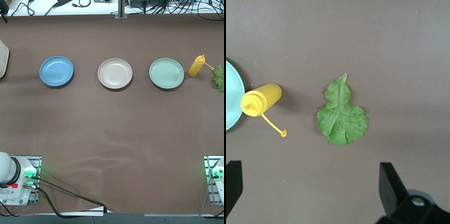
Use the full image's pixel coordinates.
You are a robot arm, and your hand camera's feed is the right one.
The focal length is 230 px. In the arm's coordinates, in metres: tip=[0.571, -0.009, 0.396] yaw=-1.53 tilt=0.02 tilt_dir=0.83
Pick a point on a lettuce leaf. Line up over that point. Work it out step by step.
Lettuce leaf: pixel (342, 113)
Where the gripper would land: (324, 90)
Gap right in the picture ≈ 0.041 m
Gap up in the picture ≈ -0.054 m
Picture right, in the arm's axes = (cos(yaw), sin(yaw)) = (cos(-1.53), sin(-1.53)) = (0.041, -0.999)
Picture up, in the arm's axes = (-sin(yaw), cos(yaw)) = (0.999, 0.041)
Move = gap right * picture right + gap up * picture up = 0.041 * (0.041, -0.999) + (-0.054) * (0.999, 0.041) = (-0.052, -0.043) m
New position = tip + move = (0.571, -0.009) + (-0.052, -0.043) = (0.519, -0.052) m
Length of the move = sqrt((-0.052)^2 + (-0.043)^2) = 0.067 m
Lined up before moving (within 0.02 m)? 0.067 >= 0.02, so no
